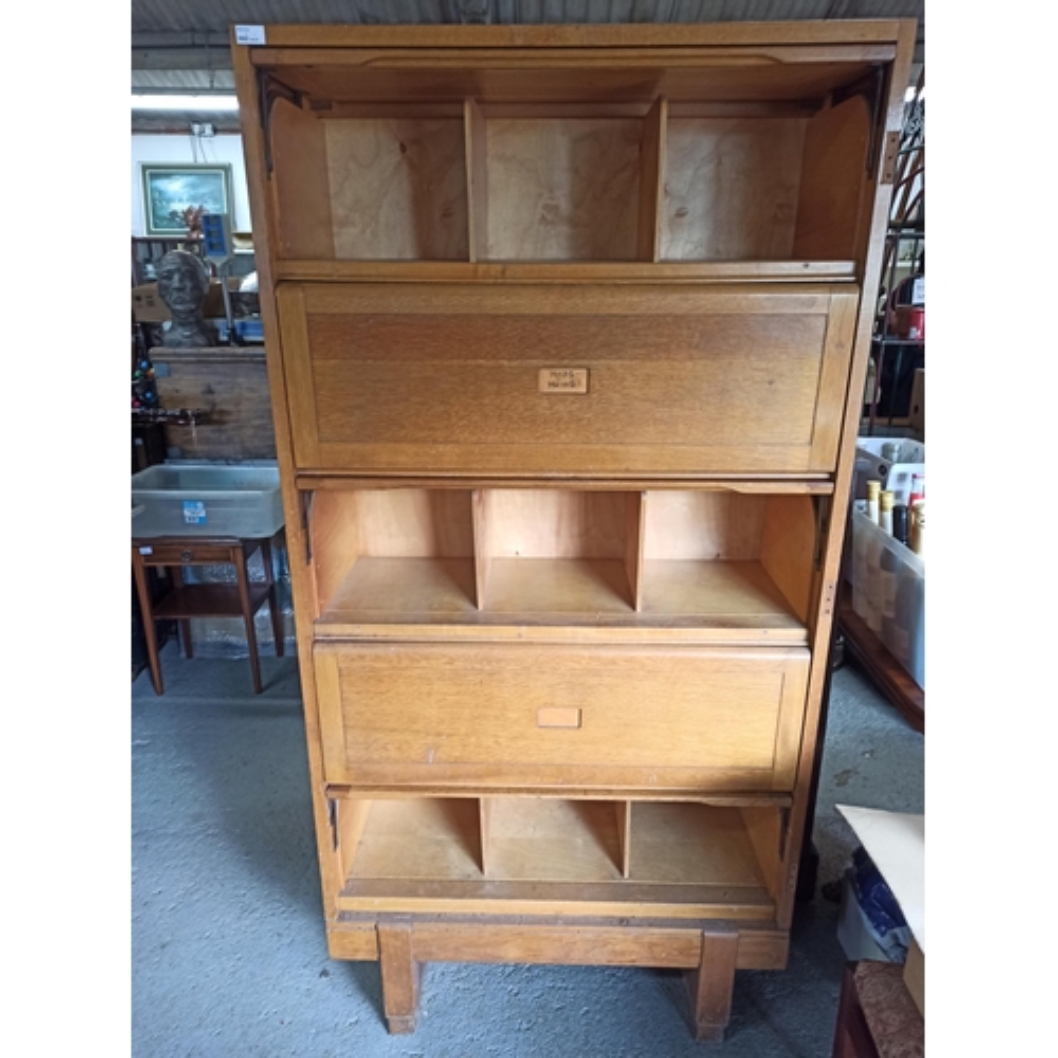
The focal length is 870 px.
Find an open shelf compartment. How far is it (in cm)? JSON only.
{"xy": [570, 174], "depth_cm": 132.2}
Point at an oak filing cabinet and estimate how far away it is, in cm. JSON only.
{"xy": [563, 470], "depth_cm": 119.6}
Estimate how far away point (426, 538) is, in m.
1.529
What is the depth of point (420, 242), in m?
1.353
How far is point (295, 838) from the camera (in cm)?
189.1
